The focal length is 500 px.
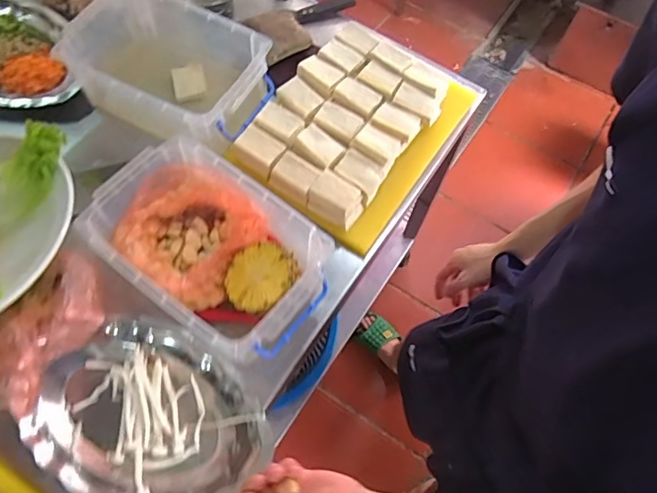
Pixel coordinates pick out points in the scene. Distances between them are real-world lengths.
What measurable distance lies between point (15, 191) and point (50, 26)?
41.4 centimetres

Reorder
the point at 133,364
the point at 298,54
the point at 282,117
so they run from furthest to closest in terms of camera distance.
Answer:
the point at 298,54
the point at 282,117
the point at 133,364

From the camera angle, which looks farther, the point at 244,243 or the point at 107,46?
the point at 107,46

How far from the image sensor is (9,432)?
68.6 cm

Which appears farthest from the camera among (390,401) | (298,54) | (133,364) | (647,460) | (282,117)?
(390,401)

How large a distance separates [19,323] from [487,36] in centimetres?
220.7

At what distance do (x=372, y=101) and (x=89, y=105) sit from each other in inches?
20.02

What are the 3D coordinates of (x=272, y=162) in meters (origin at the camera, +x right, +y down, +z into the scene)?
(-0.091, -0.137, 0.814)

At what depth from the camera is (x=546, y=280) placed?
16.69 inches

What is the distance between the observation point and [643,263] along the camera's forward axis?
0.30 m

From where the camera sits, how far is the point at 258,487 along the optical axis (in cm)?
44.6

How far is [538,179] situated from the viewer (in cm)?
197.2

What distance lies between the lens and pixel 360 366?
149.4 cm

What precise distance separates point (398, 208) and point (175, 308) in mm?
415

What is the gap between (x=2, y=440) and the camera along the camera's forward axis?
2.222 feet

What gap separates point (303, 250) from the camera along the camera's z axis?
781 millimetres

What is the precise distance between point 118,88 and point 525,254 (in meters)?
0.67

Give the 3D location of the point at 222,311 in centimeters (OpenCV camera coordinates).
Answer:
(-15.9, 9.7, 75.2)

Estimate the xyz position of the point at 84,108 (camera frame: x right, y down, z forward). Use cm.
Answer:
(-43.8, -24.8, 90.3)

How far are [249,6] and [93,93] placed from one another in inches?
15.15

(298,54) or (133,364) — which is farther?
(298,54)

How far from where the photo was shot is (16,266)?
736 millimetres
